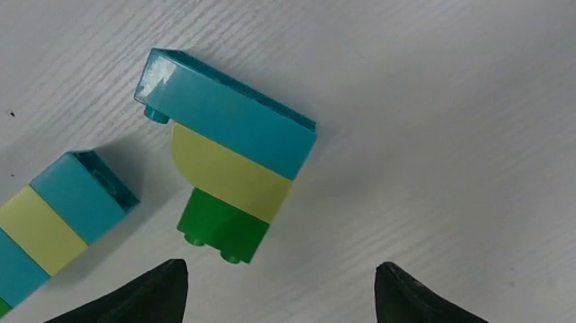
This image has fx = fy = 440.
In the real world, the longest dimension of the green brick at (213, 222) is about 1.2 inches.
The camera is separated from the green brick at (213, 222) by 6.4 inches.
